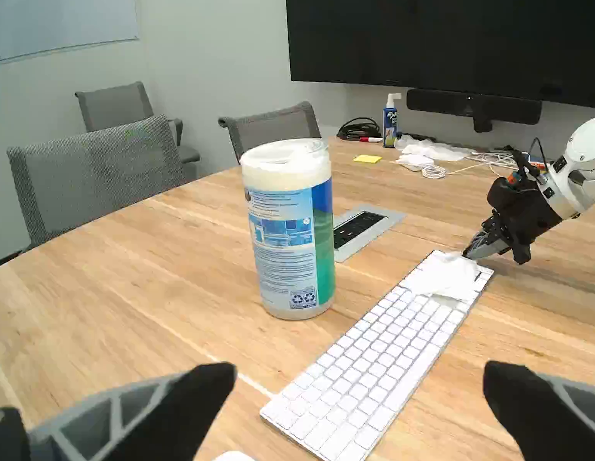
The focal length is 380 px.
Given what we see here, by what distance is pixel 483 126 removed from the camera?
1.23 meters

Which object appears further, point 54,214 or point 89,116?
point 89,116

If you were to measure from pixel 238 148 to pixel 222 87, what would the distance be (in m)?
1.04

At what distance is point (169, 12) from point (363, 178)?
189.4cm

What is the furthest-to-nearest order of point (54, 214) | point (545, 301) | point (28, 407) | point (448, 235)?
point (54, 214), point (448, 235), point (545, 301), point (28, 407)

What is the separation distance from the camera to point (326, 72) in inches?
60.14

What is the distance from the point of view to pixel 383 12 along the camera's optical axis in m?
1.29

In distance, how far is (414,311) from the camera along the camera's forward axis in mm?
485

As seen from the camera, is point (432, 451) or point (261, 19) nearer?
point (432, 451)

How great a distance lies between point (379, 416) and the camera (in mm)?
343

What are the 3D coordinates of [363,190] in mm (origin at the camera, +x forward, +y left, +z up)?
(952, -164, 105)

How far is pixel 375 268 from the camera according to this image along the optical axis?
607mm

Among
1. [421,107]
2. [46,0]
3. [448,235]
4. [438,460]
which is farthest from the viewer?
[46,0]

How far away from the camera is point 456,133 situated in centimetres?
138.8

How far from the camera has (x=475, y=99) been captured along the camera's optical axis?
1.15 m

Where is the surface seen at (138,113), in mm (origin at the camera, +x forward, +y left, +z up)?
(2518, 1036, 758)

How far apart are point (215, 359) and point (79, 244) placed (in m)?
0.50

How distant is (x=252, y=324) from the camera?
506 mm

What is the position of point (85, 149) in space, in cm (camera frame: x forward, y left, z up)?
(104.6, 57.9, 22.2)

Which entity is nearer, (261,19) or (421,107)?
(421,107)

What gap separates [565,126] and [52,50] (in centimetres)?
262.2

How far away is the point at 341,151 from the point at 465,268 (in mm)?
855

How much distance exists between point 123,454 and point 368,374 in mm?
363
